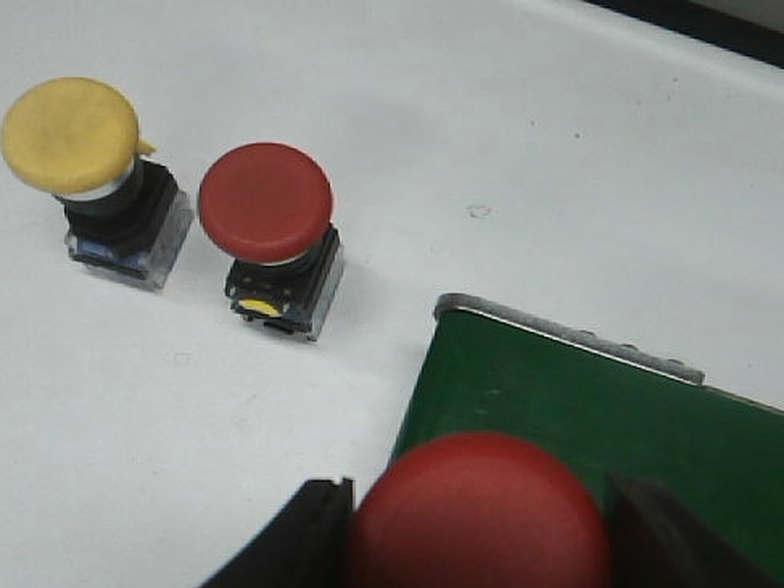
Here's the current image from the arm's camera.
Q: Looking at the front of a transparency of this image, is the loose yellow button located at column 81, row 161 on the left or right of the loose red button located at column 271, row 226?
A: left
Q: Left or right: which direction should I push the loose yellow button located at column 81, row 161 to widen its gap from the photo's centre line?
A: left
